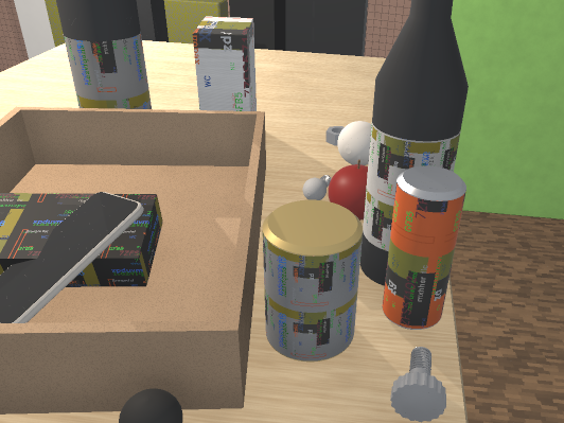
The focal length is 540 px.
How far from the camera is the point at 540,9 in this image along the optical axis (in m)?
1.876

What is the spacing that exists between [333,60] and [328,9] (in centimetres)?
156.2

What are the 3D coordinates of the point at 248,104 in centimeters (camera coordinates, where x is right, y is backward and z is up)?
(-4.3, -73.1, 14.0)

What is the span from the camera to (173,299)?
0.493m

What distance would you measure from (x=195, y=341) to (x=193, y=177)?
0.368 m

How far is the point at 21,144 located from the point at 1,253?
0.247 meters

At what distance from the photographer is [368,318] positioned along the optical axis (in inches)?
18.49

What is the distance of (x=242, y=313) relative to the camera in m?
0.382

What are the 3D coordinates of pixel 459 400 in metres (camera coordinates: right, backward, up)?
(0.132, -0.389, -0.141)

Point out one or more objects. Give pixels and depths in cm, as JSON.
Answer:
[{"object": "phone", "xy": [57, 260], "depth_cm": 47.4}, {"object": "bulb", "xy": [355, 142], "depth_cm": 69.8}, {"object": "bottle", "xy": [416, 91], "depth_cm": 41.2}, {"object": "box", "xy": [226, 64], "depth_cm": 70.6}]

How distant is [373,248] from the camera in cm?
50.0

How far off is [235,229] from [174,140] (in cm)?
18.2

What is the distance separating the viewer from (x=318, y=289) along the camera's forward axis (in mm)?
386

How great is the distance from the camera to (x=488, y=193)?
2.259 m

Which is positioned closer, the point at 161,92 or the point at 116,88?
the point at 116,88

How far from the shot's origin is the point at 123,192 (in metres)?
0.666
